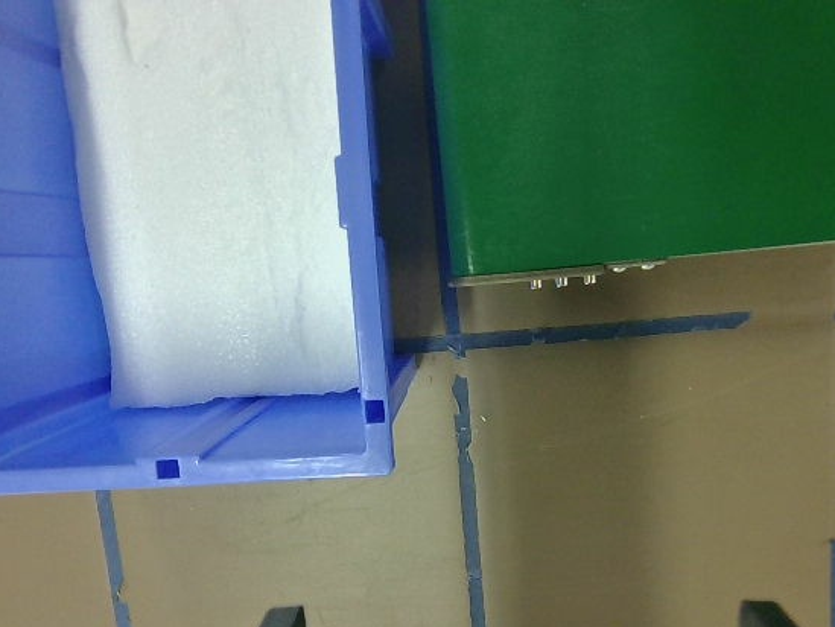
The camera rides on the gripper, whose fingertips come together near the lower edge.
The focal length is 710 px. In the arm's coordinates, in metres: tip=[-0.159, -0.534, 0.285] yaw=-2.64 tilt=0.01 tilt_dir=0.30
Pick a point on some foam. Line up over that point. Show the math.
Foam: at (203, 99)
Where the gripper would land: (489, 407)
Error right in the picture: about -0.156 m
Error up in the picture: about 0.184 m
Picture right, in the arm's axes = (cos(yaw), sin(yaw)) = (cos(-2.64), sin(-2.64)) = (-0.877, -0.481)
Picture up, in the arm's axes = (-sin(yaw), cos(yaw)) = (0.481, -0.877)
Move = error right * picture right + error up * picture up = -0.156 * (-0.877, -0.481) + 0.184 * (0.481, -0.877) = (0.225, -0.086) m
New position = tip + move = (-0.159, -0.534) + (0.225, -0.086) = (0.066, -0.620) m
Length of the move = sqrt(0.225^2 + (-0.086)^2) = 0.241 m
Already lined up (within 0.02 m)? 0.241 >= 0.02, so no
